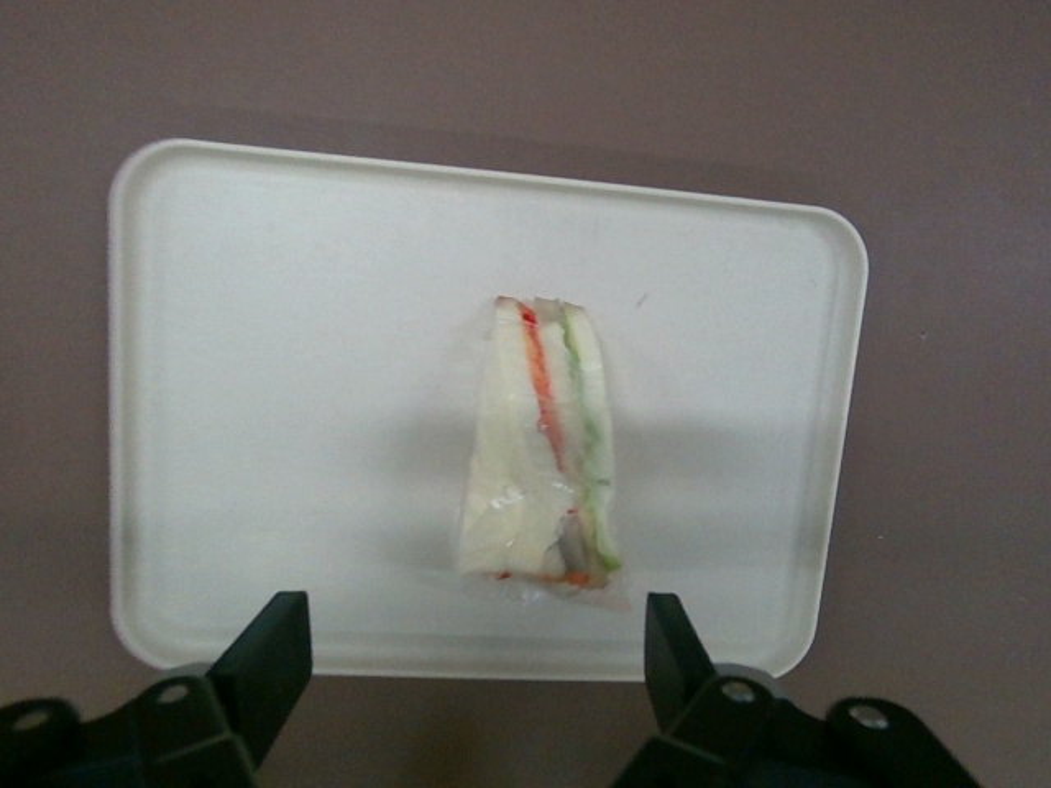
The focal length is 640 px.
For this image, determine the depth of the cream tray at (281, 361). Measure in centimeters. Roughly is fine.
32 centimeters.
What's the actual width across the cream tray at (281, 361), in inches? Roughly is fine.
11 inches.
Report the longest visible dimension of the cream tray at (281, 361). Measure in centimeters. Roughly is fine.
39 centimeters.
